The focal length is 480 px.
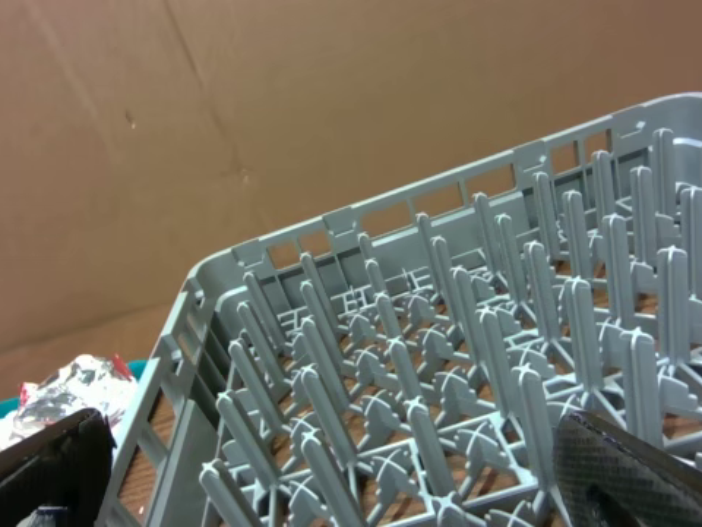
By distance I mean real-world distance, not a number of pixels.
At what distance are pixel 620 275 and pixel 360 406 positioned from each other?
19.7cm

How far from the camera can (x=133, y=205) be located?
0.602 m

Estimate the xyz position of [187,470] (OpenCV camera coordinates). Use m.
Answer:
(-0.104, 0.132, 0.298)

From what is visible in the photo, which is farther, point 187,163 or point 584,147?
point 187,163

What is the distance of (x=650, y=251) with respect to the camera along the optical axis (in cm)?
37.6

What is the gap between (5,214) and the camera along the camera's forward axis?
1.984 ft

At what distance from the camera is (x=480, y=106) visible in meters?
0.557

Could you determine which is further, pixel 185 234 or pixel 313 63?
pixel 185 234

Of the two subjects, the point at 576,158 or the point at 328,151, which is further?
the point at 328,151

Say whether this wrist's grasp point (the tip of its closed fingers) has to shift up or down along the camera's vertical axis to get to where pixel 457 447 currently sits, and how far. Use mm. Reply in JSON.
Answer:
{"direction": "down", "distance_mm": 74}

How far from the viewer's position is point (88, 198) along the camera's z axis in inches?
23.47

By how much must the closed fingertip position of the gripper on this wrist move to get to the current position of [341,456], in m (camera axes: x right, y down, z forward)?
(-0.002, 0.084, 0.196)

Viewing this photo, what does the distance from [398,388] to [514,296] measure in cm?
12.7

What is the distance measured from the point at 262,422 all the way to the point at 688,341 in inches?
10.94

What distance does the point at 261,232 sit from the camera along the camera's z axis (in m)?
0.618

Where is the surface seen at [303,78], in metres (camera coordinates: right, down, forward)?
(-0.055, -0.212, 0.540)

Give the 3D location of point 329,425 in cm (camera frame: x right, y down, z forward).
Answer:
(-1.3, 9.5, 27.9)

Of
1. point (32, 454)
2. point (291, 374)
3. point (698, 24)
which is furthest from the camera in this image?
point (698, 24)

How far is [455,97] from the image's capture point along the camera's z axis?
0.552m

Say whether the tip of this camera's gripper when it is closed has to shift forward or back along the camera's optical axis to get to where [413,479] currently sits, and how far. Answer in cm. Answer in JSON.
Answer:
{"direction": "forward", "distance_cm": 17.9}

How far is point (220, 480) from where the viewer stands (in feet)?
0.728

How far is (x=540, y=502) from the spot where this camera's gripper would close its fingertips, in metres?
0.195

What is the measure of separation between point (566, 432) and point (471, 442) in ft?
0.632

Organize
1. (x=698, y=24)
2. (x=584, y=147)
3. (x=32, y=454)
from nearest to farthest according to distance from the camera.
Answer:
(x=32, y=454), (x=584, y=147), (x=698, y=24)

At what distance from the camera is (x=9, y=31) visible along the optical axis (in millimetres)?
515

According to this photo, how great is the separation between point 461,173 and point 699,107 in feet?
0.668

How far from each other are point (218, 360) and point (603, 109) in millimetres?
511
